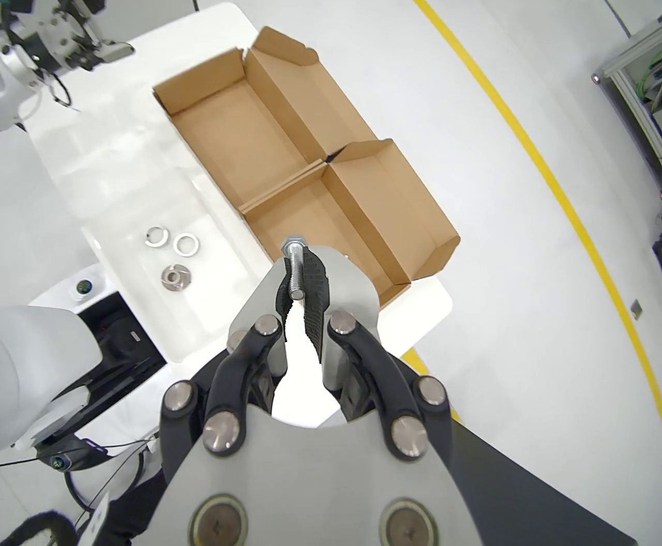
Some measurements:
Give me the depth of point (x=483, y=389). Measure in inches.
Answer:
53.5 in
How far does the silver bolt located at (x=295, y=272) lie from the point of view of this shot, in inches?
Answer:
5.0 in
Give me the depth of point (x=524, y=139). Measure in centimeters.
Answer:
160.7 cm
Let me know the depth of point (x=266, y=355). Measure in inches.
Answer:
3.2 in
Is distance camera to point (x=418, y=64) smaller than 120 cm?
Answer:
no
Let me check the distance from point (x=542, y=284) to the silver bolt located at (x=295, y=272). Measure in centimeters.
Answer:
197.8 cm
